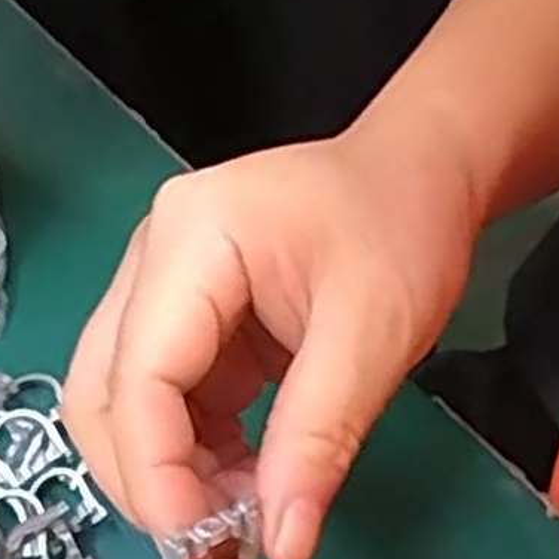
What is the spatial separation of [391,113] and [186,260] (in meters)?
0.072

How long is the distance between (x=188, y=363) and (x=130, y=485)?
0.091 ft

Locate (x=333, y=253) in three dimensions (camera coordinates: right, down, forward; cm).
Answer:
(1.2, -0.5, 22.9)

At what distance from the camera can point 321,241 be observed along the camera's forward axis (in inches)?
9.00

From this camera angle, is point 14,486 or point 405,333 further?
point 14,486

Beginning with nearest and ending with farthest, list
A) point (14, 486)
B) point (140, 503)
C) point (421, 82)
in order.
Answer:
point (140, 503) → point (421, 82) → point (14, 486)

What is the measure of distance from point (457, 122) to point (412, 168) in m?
0.024

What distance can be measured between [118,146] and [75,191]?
3.0 cm

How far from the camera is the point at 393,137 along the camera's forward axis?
0.824 feet

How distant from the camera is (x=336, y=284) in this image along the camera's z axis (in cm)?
22.8

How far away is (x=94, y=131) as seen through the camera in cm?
43.0

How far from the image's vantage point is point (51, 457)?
0.324m

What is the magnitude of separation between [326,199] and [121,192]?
19.8 centimetres

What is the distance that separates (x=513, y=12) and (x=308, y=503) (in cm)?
15.0

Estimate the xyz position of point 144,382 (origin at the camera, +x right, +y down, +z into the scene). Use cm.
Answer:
(-2.7, 2.1, 21.3)

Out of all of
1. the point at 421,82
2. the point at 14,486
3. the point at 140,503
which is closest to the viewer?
the point at 140,503

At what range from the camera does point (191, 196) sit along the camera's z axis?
226 millimetres

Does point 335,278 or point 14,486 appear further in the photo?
point 14,486

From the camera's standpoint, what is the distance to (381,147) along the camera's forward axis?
247mm

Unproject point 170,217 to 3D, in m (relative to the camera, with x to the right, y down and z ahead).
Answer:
(-0.023, -0.013, 0.224)

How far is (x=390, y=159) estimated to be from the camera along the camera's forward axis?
0.805ft

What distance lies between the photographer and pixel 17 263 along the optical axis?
0.379 m
